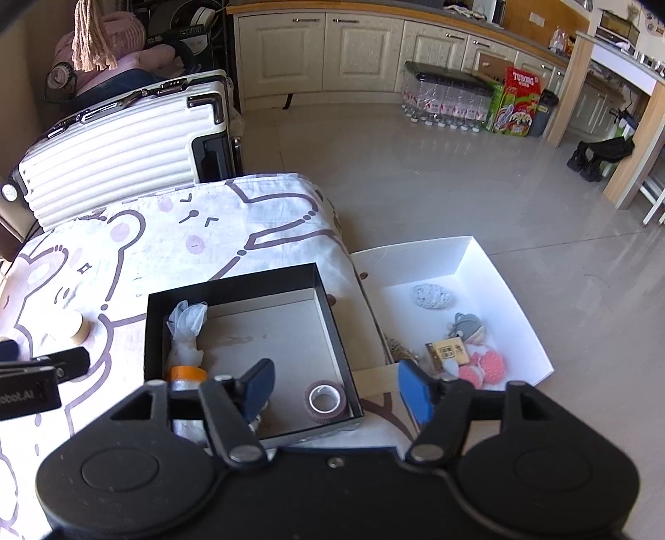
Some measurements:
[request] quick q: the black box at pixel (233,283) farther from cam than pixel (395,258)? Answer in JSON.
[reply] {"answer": false}
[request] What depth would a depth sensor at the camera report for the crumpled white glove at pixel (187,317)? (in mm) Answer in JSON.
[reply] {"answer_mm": 302}
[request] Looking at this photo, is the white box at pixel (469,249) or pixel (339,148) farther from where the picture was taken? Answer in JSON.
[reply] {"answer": "pixel (339,148)"}
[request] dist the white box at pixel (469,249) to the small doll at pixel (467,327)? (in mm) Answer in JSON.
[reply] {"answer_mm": 158}
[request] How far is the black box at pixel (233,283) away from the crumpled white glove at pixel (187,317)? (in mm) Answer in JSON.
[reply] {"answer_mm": 64}
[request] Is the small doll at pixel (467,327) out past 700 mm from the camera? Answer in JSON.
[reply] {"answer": false}
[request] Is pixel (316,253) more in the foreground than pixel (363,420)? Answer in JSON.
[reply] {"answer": false}
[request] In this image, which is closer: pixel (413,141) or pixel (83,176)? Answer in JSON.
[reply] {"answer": "pixel (83,176)"}
